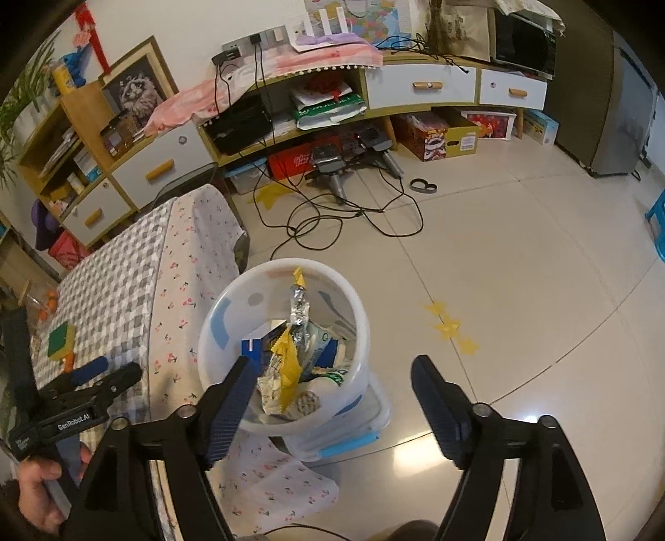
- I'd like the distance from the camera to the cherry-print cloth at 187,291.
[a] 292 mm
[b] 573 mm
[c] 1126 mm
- a
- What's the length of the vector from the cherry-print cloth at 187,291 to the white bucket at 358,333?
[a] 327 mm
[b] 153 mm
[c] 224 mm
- c
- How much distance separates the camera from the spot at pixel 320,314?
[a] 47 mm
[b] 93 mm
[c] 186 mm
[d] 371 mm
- d
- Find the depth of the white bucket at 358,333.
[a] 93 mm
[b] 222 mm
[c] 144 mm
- b
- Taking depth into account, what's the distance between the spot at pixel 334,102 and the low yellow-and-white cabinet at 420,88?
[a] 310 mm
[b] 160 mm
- a
